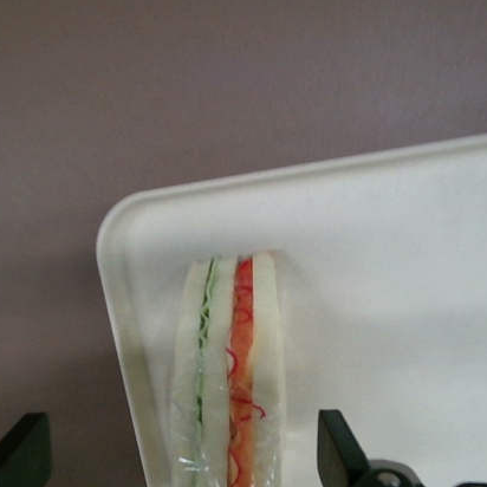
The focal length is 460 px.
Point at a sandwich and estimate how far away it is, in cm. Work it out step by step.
Position in the image: (225, 402)
Edges: (171, 396), (284, 400)
Size in pixels = √((284 − 171)² + (400 − 396)²) = 113 px
Actual size ≈ 4.9 cm
Distance = focal length × actual size / size in pixels = 460 × 4.9 / 113 = 19.9 cm
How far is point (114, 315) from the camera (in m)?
0.26
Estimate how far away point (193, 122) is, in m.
0.24
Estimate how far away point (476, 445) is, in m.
0.25
